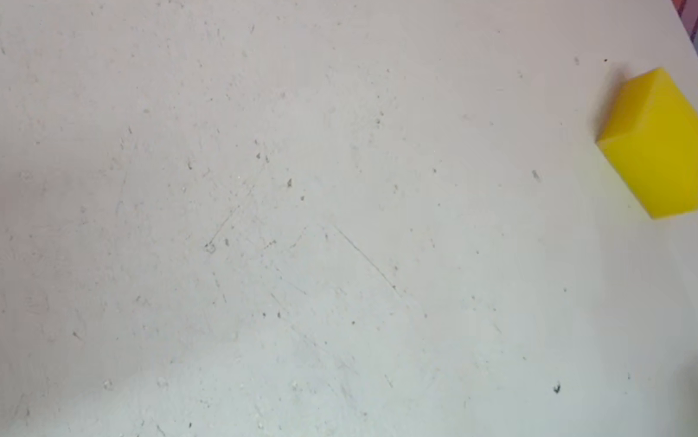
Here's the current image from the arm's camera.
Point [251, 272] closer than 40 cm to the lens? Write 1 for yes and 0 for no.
1
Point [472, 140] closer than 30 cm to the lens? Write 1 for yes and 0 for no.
0
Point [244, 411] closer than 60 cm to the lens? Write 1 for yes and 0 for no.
1
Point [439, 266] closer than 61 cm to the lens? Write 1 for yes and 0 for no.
1
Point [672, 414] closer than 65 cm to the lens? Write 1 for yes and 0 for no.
1
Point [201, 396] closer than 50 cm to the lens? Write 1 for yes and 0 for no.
1
